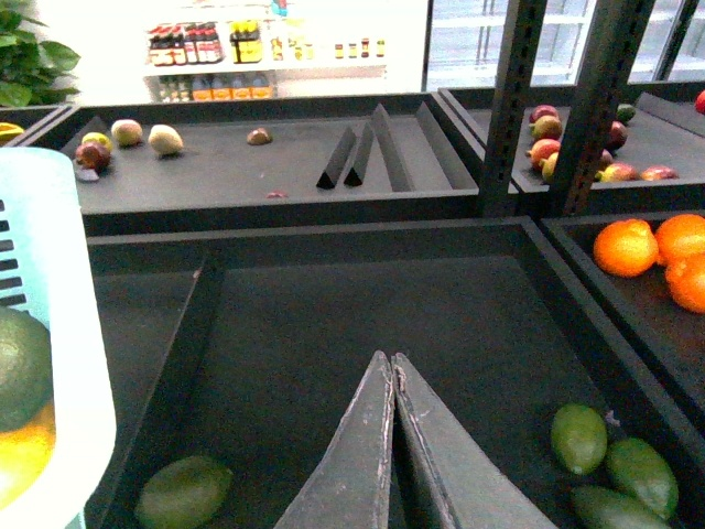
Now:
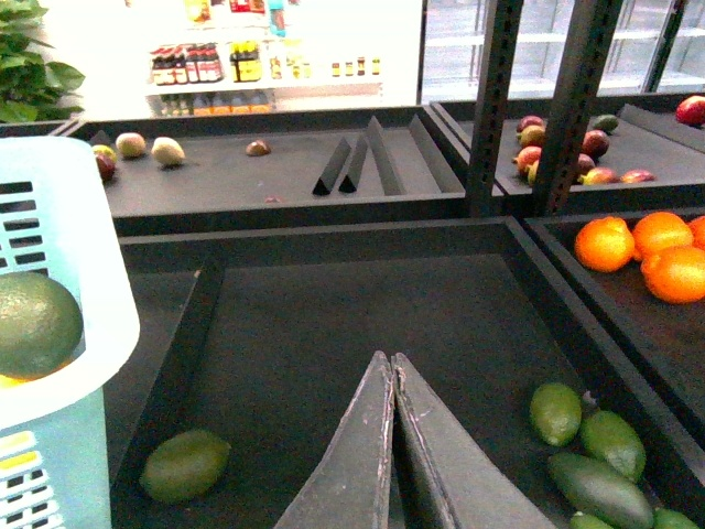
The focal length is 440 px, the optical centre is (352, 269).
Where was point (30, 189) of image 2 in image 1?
[2, 208]
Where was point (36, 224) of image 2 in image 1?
[11, 246]
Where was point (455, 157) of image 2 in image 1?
[466, 149]
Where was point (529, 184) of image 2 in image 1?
[544, 180]
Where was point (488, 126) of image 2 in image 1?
[507, 121]
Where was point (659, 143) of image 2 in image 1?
[678, 135]
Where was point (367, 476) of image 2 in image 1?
on the gripper
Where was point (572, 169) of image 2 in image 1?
[594, 166]
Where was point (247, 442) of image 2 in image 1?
[249, 465]
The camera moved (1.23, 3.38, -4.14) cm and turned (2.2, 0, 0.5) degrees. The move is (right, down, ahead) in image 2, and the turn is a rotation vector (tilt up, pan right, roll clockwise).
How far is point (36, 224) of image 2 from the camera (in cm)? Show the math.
In image 1: (11, 246)
Lens distortion: small
Corrected for the turn = (11, 246) rotated by (-2.2, 0, -0.5) degrees = (11, 266)
Shift in y = 266 - 224 = 42 px
Pixels from centre = 266 - 269 = -3 px
Depth = (focal length * move down - pixels from centre * move ahead) / shift = (440 * 3.38 - (-3) * (-4.14)) / 42 = (1487.2 - 12.42) / 42 = 1474.78 / 42 = 35.1 cm
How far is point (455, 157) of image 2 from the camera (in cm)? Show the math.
In image 1: (466, 149)
Lens distortion: small
Corrected for the turn = (466, 149) rotated by (-2.2, 0, -0.5) degrees = (464, 166)
Shift in x = 464 - 455 = 9 px, too small to triangulate
Depth by eye: about 114.0 cm
